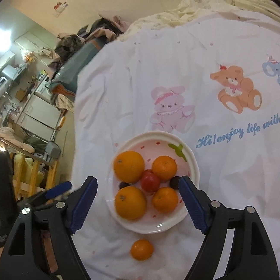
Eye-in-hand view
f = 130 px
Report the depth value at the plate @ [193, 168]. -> 20.0 centimeters
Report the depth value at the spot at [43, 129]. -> 198.1 centimeters
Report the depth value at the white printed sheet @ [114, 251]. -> 20.1 centimeters
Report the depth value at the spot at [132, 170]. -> 23.6 centimeters
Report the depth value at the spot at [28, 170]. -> 123.8 centimeters
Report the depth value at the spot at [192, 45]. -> 33.2 centimeters
